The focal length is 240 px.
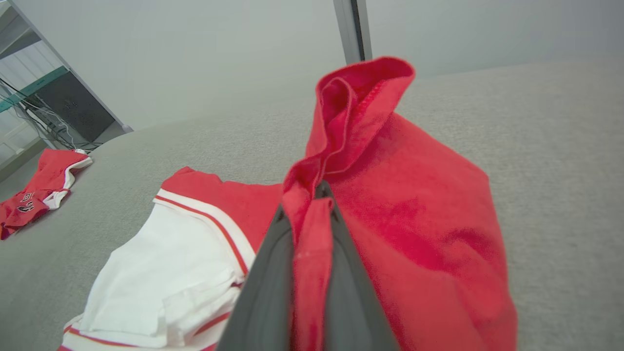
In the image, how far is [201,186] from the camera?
9.34 inches

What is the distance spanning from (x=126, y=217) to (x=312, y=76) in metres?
0.529

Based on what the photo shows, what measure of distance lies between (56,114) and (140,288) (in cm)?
214.8

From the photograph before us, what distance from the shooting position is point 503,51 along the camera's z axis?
1.610 ft

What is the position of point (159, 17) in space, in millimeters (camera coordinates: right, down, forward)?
(-405, -416, 619)

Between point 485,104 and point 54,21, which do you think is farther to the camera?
point 54,21

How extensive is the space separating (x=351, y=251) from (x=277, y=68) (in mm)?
664

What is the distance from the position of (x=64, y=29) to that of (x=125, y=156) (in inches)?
26.94

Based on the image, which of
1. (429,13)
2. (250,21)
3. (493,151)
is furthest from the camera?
(250,21)

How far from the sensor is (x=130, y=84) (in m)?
0.816

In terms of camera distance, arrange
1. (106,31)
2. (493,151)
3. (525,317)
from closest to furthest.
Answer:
(525,317)
(493,151)
(106,31)

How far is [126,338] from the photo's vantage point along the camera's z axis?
153 millimetres

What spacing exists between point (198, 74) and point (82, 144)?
5.228ft

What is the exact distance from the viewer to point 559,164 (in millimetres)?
164

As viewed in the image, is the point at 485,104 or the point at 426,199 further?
the point at 485,104

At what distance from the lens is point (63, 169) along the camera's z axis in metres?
0.456

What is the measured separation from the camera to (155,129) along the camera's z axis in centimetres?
49.0

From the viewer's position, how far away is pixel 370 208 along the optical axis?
0.126 m

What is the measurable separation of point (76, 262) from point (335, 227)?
0.325 metres

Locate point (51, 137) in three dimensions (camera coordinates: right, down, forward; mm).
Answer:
(-1925, -256, 1671)

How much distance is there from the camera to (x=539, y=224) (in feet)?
0.459

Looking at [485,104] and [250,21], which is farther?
[250,21]

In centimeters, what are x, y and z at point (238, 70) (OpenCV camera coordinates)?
(-20.7, -29.3, 67.9)
